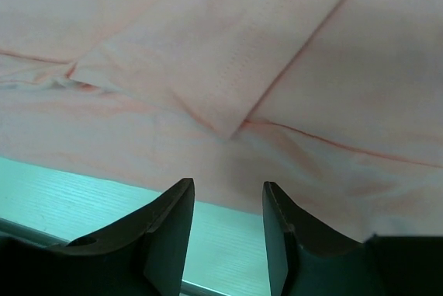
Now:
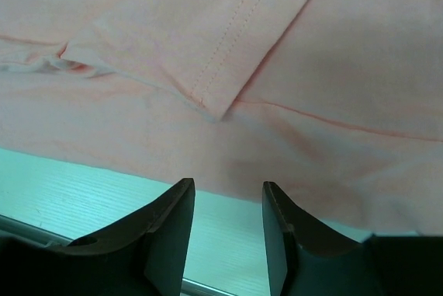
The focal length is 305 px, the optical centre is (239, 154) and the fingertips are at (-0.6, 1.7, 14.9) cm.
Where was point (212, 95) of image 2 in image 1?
[221, 116]
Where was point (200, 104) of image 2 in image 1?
[208, 124]
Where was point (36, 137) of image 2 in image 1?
[42, 149]
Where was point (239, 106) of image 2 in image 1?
[247, 126]
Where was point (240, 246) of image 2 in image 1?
[242, 253]
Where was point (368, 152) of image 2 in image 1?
[371, 174]
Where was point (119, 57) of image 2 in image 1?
[127, 80]
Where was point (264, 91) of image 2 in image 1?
[272, 113]
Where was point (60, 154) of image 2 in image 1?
[66, 165]
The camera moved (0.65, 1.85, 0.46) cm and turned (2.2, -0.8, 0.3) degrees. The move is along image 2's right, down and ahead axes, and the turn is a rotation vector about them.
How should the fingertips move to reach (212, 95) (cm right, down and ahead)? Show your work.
Match in image 1: (221, 116)
Lens distortion: small
Without the rotation = (221, 116) rotated by (-2.2, 0.8, -0.3) degrees = (225, 128)
Shift in y = 128 - 95 = 33 px
Pixels from centre = 128 - 154 = -26 px
Depth = (focal length × move down - pixels from centre × move ahead) / shift = (305 × 1.85 - (-26) × 0.46) / 33 = (564.25 - (-11.96)) / 33 = 576.21 / 33 = 17.5 cm
Right of the camera = (x - centre x) × depth / focal length = (212 - 239) × 17.5 / 305 = -1.5 cm
Down from the camera = (y - centre y) × depth / focal length = (95 - 154) × 17.5 / 305 = -3.4 cm
From the fingertips = (right, down, depth) - fingertips = (-1.5, -3.4, 17.5) - (-0.6, 1.7, 14.9) = (-0.9, -5.1, 2.6) cm
Between the fingers? no
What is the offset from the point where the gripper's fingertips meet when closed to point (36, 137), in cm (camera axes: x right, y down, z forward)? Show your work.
Match in image 1: (42, 149)
Lens distortion: small
Without the rotation = (42, 149) rotated by (-2.2, 0.8, -0.3) degrees = (48, 162)
Shift in y = 162 - 137 = 25 px
Pixels from centre = 162 - 154 = 8 px
Depth = (focal length × move down - pixels from centre × move ahead) / shift = (305 × 1.85 - 8 × 0.46) / 25 = (564.25 - 3.68) / 25 = 560.57 / 25 = 22.4 cm
Right of the camera ≈ -15.2 cm
Down from the camera ≈ -1.2 cm
From the fingertips = (right, down, depth) - fingertips = (-15.2, -1.2, 22.4) - (-0.6, 1.7, 14.9) = (-14.6, -2.9, 7.5) cm
Between the fingers? no
